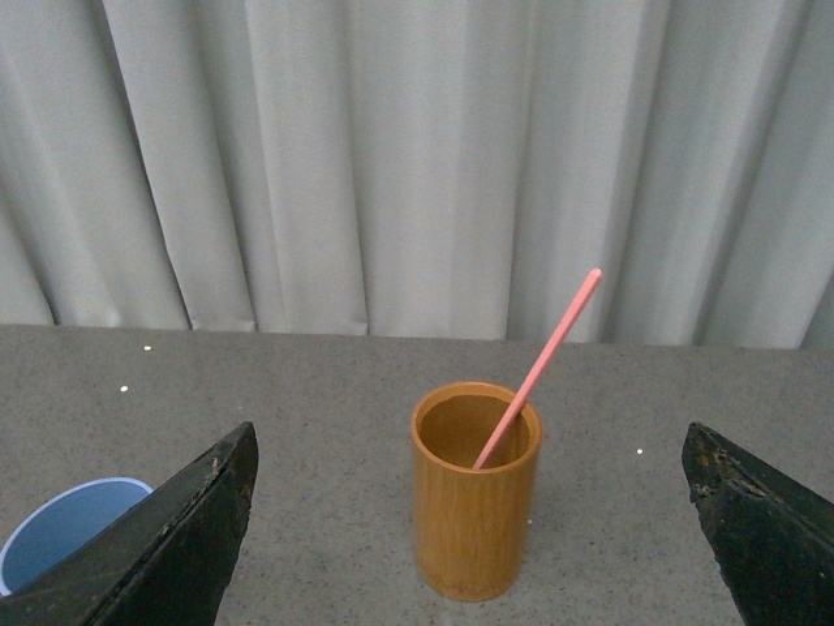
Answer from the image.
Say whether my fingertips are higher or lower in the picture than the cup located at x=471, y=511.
higher
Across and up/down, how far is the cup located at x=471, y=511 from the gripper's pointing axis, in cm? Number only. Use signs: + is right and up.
(2.3, -18.2)
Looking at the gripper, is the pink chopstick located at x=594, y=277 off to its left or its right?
right
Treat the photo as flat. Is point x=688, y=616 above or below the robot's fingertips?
below
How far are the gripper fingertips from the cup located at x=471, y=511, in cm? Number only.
22.6
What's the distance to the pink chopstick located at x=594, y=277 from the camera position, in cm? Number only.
30.5
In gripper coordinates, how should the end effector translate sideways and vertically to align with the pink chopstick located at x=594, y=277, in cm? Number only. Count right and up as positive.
(9.6, -6.2)
